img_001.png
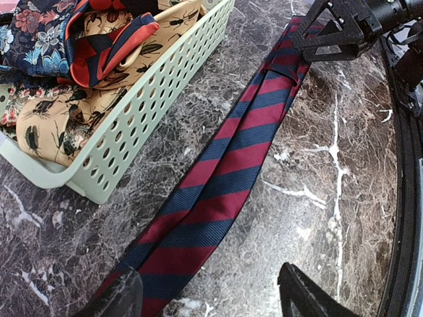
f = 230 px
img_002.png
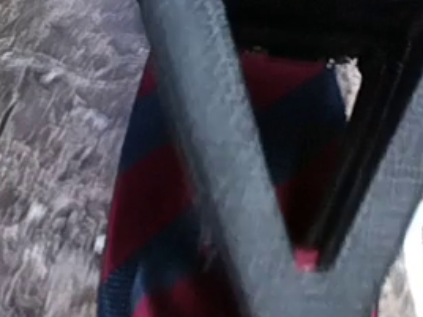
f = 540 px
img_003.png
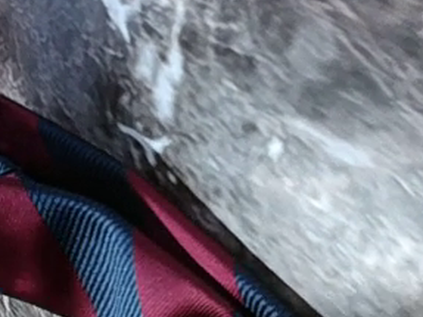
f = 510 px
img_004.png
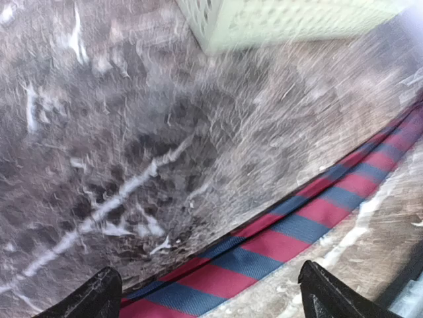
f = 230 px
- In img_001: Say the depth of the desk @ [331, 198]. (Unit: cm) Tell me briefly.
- I'd say 20.4 centimeters.
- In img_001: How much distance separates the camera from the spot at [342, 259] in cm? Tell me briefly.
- Looks like 17.8 centimeters.
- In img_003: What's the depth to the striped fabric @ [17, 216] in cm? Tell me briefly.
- It's about 9.7 centimeters away.
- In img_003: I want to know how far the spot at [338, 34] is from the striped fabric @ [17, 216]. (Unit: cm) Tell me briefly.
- That's roughly 7.1 centimeters.
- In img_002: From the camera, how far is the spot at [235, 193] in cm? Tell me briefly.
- That's 7.9 centimeters.
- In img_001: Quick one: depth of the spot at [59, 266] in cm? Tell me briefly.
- Approximately 15.1 centimeters.
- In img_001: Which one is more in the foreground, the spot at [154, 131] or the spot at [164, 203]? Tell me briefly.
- The spot at [164, 203], I think.
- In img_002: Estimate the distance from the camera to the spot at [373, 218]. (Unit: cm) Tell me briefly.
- Its depth is about 8.1 centimeters.
